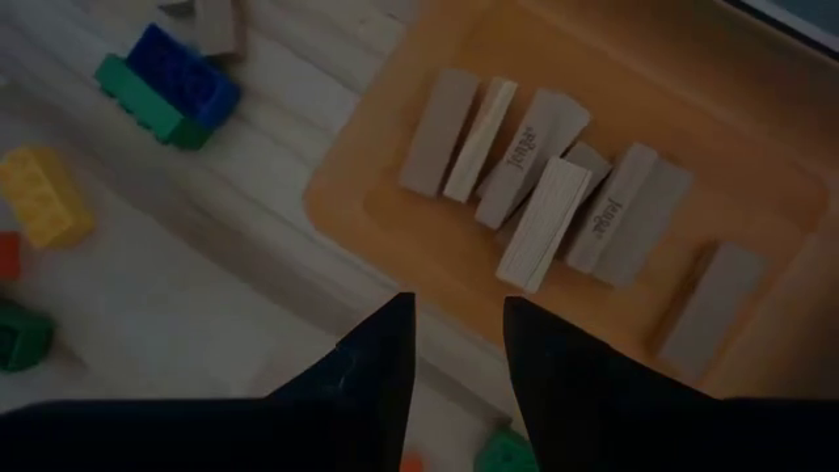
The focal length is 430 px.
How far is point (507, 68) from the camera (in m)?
0.261
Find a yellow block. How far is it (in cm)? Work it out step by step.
Position in the image: (39, 189)
Edge pixels: (15, 150), (70, 245)
Size in pixels = √((70 - 15)² + (245 - 150)²) = 110 px
True size ≈ 6.9 cm
Distance from the camera = focal length · true size / size in pixels = 430 · 6.9 / 110 = 27.0 cm
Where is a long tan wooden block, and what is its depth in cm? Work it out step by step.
Position in the image: (455, 85)
Edge pixels: (415, 190), (461, 71)
Size in pixels = √((461 - 415)² + (190 - 71)²) = 128 px
True size ≈ 7.4 cm
Distance from the camera = focal length · true size / size in pixels = 430 · 7.4 / 128 = 24.9 cm
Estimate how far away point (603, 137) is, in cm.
25.4
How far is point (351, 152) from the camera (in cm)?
27.2
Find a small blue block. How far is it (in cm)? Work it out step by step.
Position in the image: (167, 64)
Edge pixels: (167, 99), (200, 55)
Size in pixels = √((200 - 167)² + (99 - 55)²) = 55 px
True size ≈ 3.4 cm
Distance from the camera = focal length · true size / size in pixels = 430 · 3.4 / 55 = 26.6 cm
